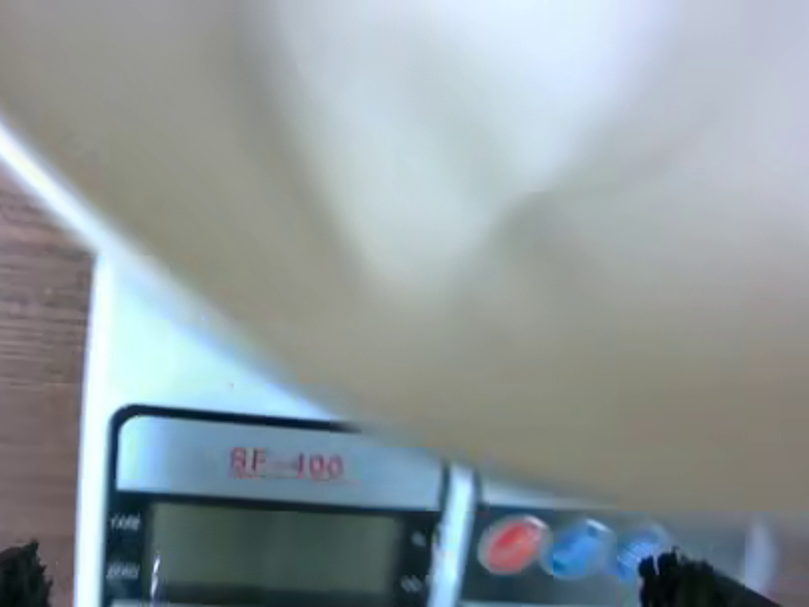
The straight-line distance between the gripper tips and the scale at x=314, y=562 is 1.6 inches.
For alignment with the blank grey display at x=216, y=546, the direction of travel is left.
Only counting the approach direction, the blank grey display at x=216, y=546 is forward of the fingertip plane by 1.2 inches.
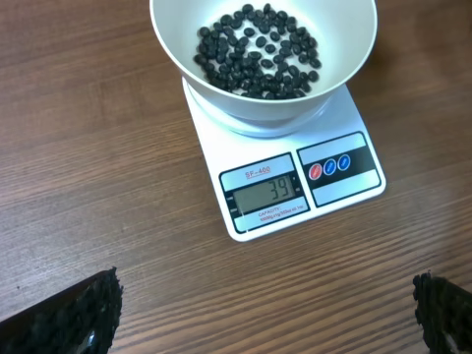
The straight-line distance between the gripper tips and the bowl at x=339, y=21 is 10.4 inches.
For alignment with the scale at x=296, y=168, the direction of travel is right.
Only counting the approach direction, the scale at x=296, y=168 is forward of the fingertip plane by 7.5 inches.
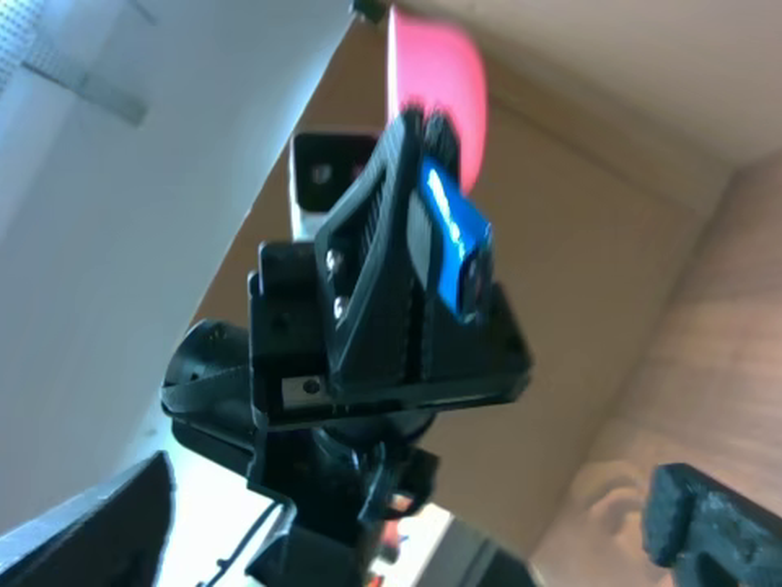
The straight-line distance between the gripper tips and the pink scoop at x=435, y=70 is 5.5 inches.
